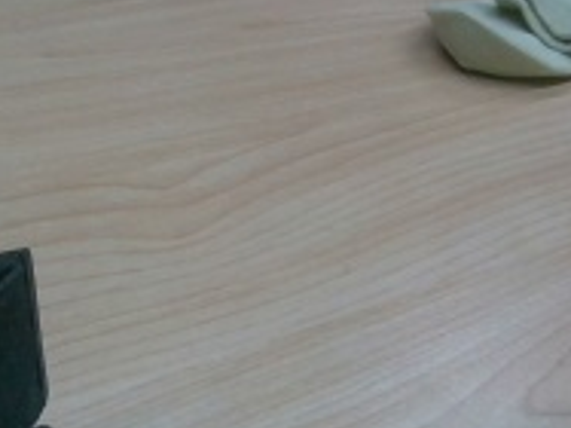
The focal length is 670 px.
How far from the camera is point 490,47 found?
278 mm

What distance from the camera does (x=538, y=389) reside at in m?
0.160

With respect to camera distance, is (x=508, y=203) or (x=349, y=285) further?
(x=508, y=203)

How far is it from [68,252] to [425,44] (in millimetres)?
198

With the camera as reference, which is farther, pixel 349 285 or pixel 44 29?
pixel 44 29

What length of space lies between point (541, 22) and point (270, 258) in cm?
20.2

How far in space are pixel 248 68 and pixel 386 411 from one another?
7.03 inches

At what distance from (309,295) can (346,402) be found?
0.036 metres

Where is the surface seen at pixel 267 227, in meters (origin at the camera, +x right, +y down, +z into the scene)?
(-0.006, 0.005, 0.206)

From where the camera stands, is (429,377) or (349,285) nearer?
(429,377)

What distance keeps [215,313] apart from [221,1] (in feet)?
0.717

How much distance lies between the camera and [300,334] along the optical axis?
6.77 inches

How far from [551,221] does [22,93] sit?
204 mm

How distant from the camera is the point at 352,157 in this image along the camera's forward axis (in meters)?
0.239

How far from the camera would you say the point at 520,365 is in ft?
0.545

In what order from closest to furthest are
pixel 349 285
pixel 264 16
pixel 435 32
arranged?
pixel 349 285
pixel 435 32
pixel 264 16

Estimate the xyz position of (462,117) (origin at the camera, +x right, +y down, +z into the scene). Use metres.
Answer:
(0.070, -0.038, 0.263)

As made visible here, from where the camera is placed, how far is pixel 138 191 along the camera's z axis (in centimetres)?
21.9

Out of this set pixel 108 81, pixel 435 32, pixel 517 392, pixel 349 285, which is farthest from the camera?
pixel 435 32

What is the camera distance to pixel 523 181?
23.0cm

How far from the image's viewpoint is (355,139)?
247 millimetres

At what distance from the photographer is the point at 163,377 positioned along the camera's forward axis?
0.526 ft

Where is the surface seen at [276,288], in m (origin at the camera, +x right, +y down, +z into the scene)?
(-0.002, 0.021, 0.185)
